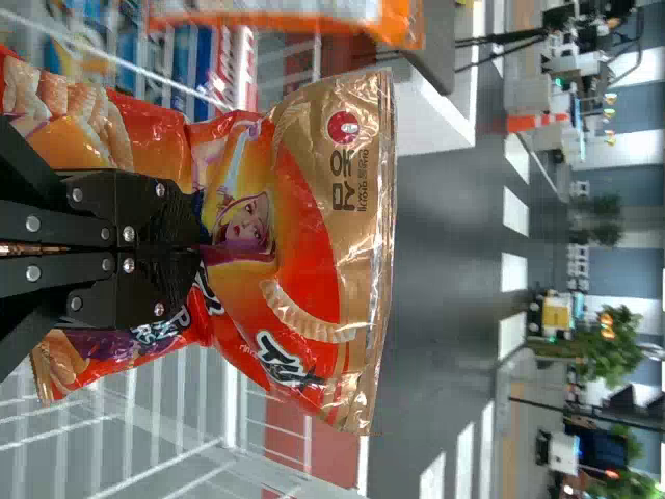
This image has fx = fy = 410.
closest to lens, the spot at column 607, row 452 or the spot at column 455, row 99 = the spot at column 455, row 99
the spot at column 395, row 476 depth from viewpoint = 298 centimetres
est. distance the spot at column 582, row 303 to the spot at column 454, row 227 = 467 centimetres
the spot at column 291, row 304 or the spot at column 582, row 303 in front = the spot at column 291, row 304
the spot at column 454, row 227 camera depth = 390 centimetres
